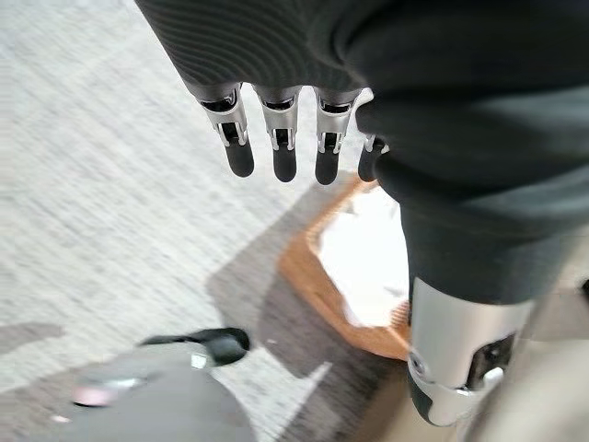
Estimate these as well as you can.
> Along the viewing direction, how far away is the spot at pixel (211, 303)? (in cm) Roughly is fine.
57 centimetres
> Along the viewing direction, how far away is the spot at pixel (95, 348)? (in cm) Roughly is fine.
49 centimetres
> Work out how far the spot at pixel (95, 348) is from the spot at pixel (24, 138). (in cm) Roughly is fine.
40 centimetres
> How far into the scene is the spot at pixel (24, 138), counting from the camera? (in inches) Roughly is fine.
21 inches
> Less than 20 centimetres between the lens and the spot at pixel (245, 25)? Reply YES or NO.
YES
